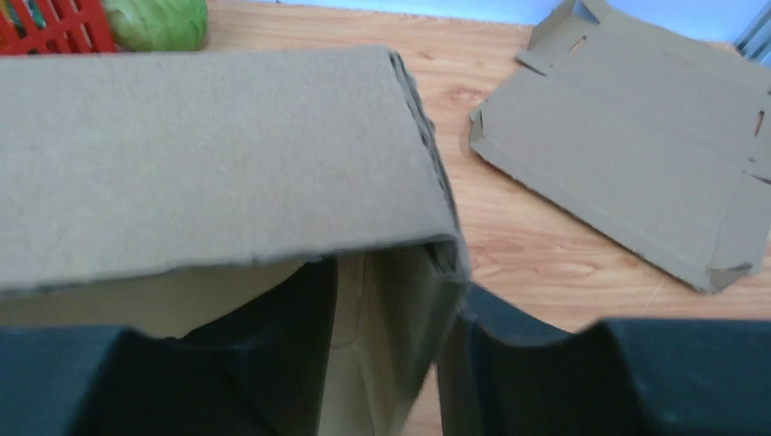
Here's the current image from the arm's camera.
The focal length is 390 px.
Input: If this photo were cropped to just its left half, would most of the basket at x=73, y=32 survive the crop?
Output: yes
Input: If the goal is to get the paper box at x=207, y=168 farther from the photo's vertical midline, should I tap its left or right side?
Output: right
